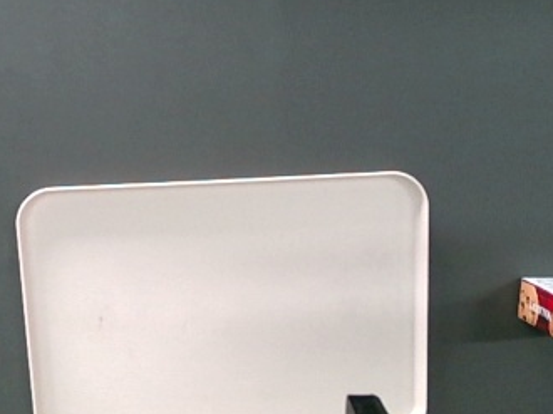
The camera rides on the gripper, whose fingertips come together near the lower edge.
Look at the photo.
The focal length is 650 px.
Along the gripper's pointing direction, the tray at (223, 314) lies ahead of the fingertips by 418 mm.
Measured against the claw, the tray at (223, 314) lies right.
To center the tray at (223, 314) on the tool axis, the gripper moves 37 mm to the right and 131 mm down.
